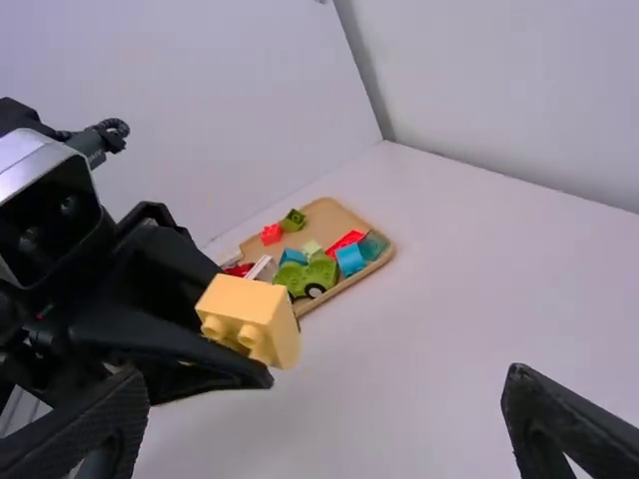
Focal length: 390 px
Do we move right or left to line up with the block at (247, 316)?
left
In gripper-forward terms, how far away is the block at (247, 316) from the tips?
about 2.0 inches
